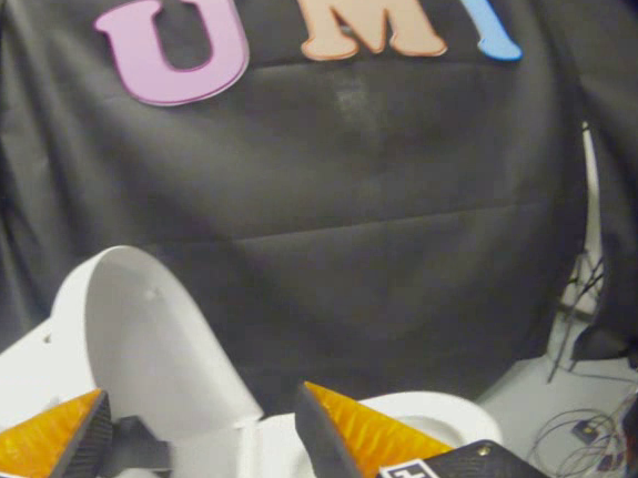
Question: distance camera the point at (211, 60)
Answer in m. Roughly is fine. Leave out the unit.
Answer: 0.64

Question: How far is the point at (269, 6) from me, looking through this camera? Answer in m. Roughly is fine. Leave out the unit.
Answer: 0.62

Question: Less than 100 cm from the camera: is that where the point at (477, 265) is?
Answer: Yes

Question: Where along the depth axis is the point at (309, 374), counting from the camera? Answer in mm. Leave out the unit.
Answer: 809

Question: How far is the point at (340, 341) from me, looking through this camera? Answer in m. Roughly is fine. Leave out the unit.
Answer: 0.80

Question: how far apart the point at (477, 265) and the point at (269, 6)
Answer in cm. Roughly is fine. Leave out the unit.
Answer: 79

